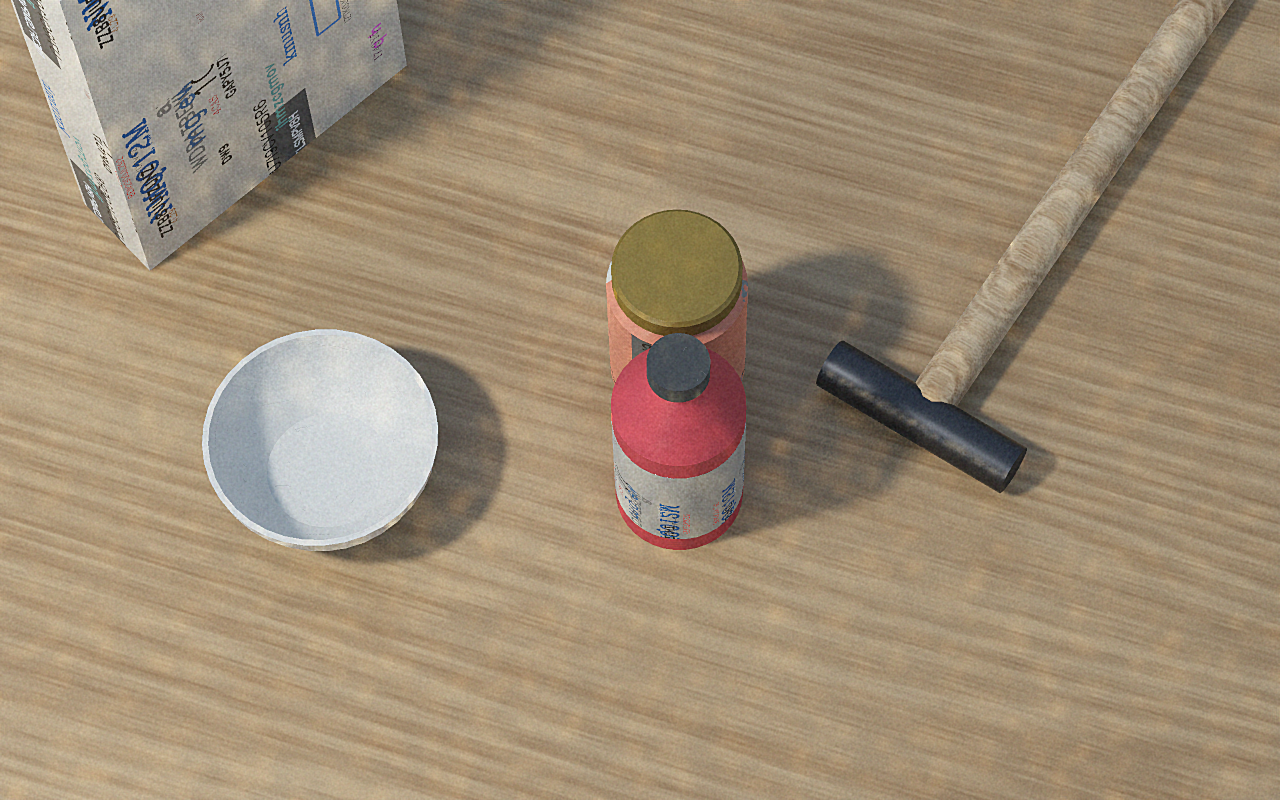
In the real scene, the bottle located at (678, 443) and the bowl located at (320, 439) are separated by 0.22 m, point to point.
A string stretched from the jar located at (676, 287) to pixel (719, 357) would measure 0.04 m.
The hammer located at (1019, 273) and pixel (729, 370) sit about 0.20 m from each other.
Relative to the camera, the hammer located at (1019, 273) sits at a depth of 1.70 m.
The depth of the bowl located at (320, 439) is 1.69 m.
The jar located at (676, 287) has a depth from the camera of 1.59 m.
